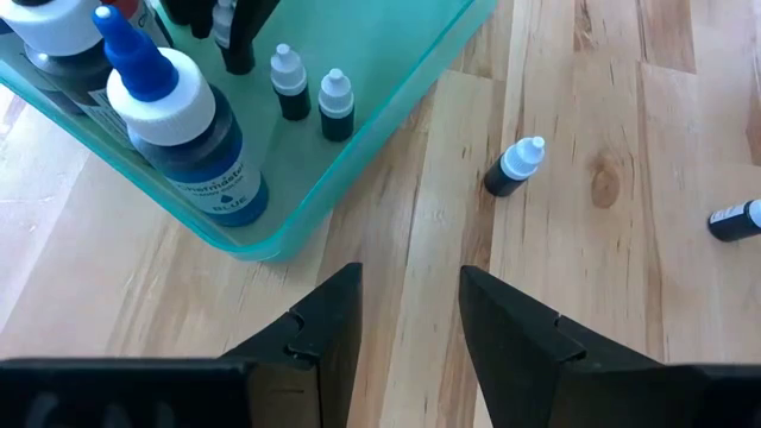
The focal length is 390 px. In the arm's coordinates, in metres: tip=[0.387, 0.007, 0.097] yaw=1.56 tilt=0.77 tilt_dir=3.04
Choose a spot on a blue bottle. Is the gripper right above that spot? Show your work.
Blue bottle: at (178, 131)
Where the gripper would land: (387, 329)
Offset right in the image ≈ -0.077 m
Offset up in the image ≈ 0.048 m
Image right, in the arm's axes = (cos(yaw), sin(yaw)) = (cos(1.56), sin(1.56)) = (0.011, 1.000)
Image up, in the arm's axes = (-sin(yaw), cos(yaw)) = (-1.000, 0.011)
Move = offset right × image right + offset up × image up = -0.077 × (0.011, 1.000) + 0.048 × (-1.000, 0.011) = (-0.049, -0.076) m
New position = tip + move = (0.387, 0.007) + (-0.049, -0.076) = (0.338, -0.069) m
Length of the move = √((-0.049)² + (-0.076)²) = 0.090 m
Lined up (within 0.02 m)? 0.090 ≥ 0.02, so no
